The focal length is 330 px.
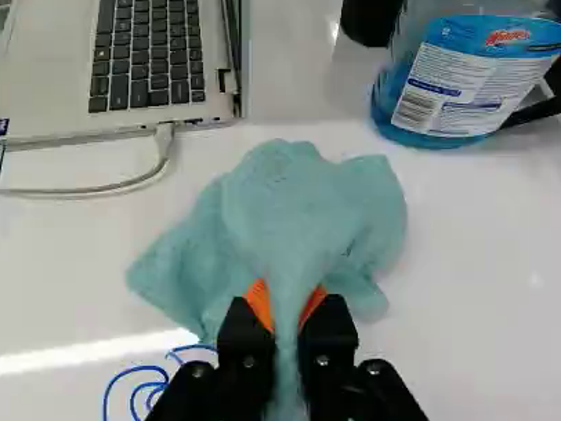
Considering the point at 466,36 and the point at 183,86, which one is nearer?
the point at 466,36

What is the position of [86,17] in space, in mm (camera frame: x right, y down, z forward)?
(-192, -191, 340)

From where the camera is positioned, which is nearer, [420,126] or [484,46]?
[484,46]

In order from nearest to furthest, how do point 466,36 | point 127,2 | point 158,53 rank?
1. point 466,36
2. point 158,53
3. point 127,2

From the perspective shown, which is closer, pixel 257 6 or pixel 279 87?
pixel 279 87

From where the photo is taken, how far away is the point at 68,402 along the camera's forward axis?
20.0 cm

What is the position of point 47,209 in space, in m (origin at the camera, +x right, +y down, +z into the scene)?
(-0.180, -0.001, 0.259)

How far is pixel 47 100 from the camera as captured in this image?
0.965 feet

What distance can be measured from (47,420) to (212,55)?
31.2 centimetres

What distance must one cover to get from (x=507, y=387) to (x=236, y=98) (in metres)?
0.305

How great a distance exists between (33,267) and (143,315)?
90 millimetres

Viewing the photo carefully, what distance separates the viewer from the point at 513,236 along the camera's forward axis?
0.839ft

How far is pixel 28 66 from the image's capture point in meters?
0.309

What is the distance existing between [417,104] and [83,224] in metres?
0.269

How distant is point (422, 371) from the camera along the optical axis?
0.211 metres

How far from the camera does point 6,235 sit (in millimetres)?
248

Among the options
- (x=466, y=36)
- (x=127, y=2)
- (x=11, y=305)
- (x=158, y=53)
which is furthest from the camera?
(x=127, y=2)

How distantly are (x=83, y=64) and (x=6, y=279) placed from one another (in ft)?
0.656

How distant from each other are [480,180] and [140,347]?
296 mm

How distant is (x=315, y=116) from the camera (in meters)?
0.309

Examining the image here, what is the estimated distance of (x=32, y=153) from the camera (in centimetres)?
27.9

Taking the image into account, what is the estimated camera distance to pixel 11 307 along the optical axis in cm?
22.5

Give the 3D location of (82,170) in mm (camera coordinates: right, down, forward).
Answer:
(-162, -32, 276)
